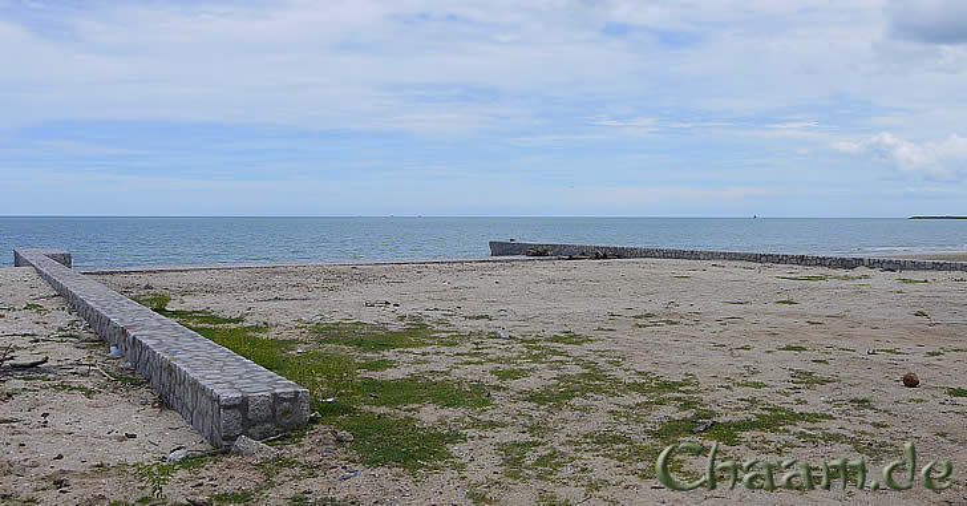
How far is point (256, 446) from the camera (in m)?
4.898
